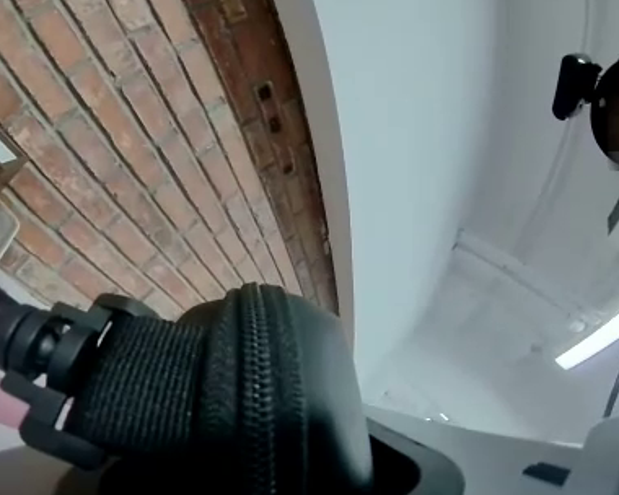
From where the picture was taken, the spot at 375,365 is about 231.5 centimeters away.
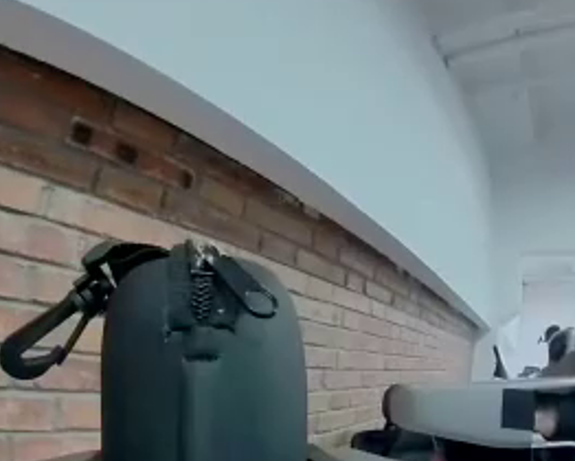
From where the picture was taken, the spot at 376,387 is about 109.2 centimeters away.
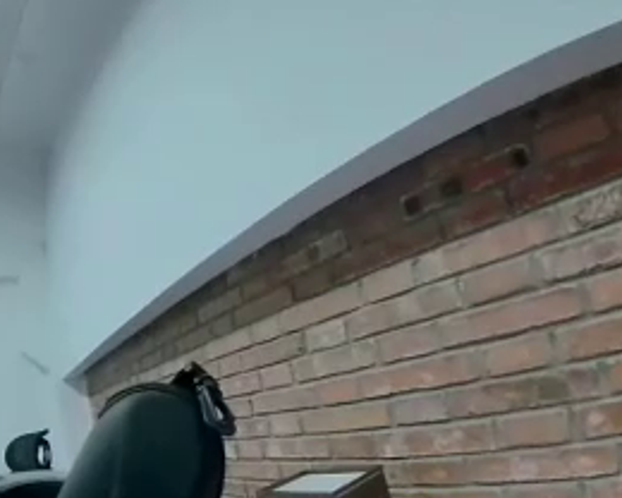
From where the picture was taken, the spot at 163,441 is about 13.6 centimeters away.
